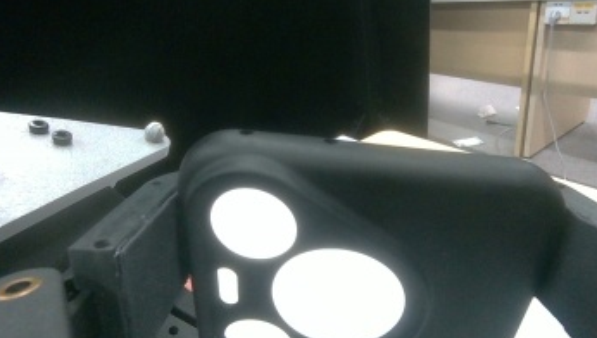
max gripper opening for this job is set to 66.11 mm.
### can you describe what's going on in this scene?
a dark case with bright white cutouts is held up close to the camera, with dark gripper parts around it. a grey speckled board with two small black rings on it is off to the left. behind it all there's a big black backdrop, and some wooden furniture and a white cable at the upper right.

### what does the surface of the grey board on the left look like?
speckled light grey

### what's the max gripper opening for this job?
it's set to 66.11 mm.

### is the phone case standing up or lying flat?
it's standing upright, propped on its edge.

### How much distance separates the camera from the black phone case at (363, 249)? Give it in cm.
That's 8 centimeters.

